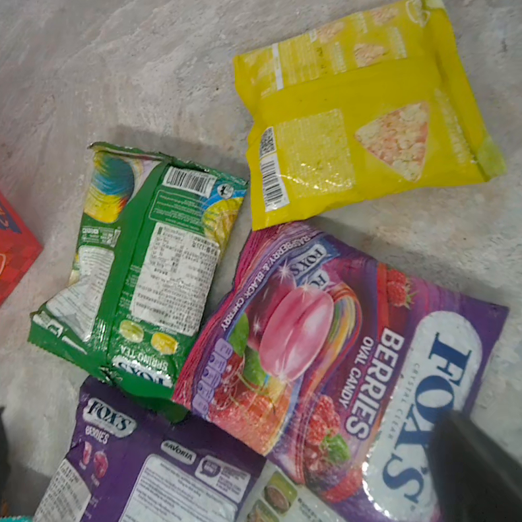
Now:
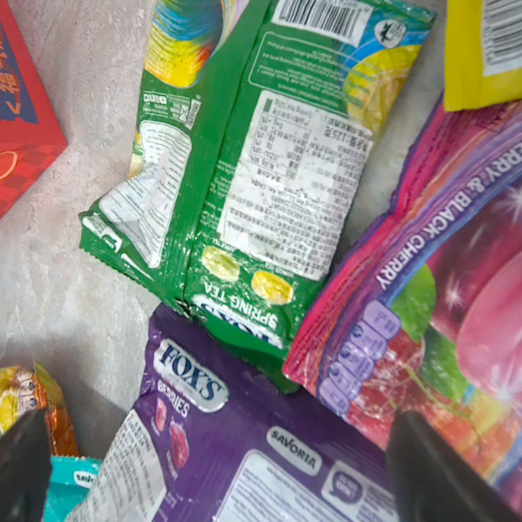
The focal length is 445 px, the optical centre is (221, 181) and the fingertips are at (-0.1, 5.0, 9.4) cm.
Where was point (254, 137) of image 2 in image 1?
[152, 249]
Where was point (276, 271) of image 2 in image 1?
[166, 331]
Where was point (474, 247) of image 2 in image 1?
[265, 299]
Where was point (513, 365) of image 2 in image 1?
[284, 358]
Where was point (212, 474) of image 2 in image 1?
[123, 477]
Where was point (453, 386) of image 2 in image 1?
[259, 377]
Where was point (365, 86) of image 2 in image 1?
[213, 218]
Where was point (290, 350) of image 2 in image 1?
[176, 384]
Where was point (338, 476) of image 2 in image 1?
[206, 462]
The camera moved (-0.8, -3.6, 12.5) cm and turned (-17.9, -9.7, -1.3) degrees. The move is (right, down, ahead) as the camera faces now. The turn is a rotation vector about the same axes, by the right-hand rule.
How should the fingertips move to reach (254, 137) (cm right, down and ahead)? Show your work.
Same point in image 1: (152, 249)
Lens distortion: small, but non-square pixels can throw off triangulation
Depth ≈ 17.8 cm
Right of the camera = (x - centre x) * depth / focal length = (254 - 221) * 17.8 / 445 = 1.3 cm
Down from the camera = (y - centre y) * depth / focal length = (137 - 181) * 17.8 / 445 = -1.8 cm
Offset = (right, down, depth) - fingertips = (1.3, -1.8, 17.8) - (-0.1, 5.0, 9.4) = (1.4, -6.8, 8.4) cm
Between the fingers? no
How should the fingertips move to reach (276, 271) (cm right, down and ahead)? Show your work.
Same point in image 1: (166, 331)
Lens distortion: small, but non-square pixels can throw off triangulation
Depth ≈ 17.9 cm
Right of the camera ≈ 2.2 cm
Down from the camera ≈ 3.4 cm
Offset = (right, down, depth) - fingertips = (2.2, 3.4, 17.9) - (-0.1, 5.0, 9.4) = (2.3, -1.6, 8.5) cm
Between the fingers? no
